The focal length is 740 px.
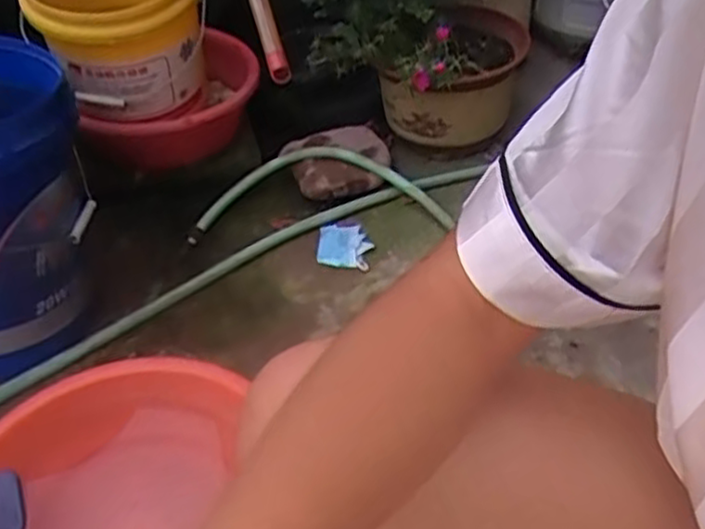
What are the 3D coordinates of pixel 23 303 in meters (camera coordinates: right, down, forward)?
(-0.432, 0.052, 0.969)

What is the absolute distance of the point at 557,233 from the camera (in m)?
0.29

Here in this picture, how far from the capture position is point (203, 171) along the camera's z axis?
1.27 meters

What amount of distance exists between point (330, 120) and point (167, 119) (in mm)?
320

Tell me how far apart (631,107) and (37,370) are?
0.94 m

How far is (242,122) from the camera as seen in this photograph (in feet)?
4.12

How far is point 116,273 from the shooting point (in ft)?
3.55

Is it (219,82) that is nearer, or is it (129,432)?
(129,432)

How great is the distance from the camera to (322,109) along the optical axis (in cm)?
135.6

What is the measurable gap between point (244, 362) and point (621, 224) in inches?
32.21

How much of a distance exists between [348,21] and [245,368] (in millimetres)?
604

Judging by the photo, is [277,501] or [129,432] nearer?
[277,501]

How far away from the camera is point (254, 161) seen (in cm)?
128.2

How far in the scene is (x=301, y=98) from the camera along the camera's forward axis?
1.35m

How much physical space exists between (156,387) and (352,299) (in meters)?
0.34

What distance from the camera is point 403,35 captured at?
1.18m

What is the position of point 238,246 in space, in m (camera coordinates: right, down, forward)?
(-0.182, -0.029, 1.179)

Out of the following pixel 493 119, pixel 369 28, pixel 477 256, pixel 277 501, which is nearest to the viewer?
pixel 277 501

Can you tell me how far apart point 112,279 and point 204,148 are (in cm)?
29.4

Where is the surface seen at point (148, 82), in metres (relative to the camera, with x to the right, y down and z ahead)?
(-0.309, -0.277, 1.121)

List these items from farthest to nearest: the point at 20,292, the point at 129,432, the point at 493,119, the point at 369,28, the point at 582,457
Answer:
the point at 493,119
the point at 369,28
the point at 20,292
the point at 129,432
the point at 582,457

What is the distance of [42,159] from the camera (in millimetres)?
876

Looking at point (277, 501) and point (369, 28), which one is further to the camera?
point (369, 28)
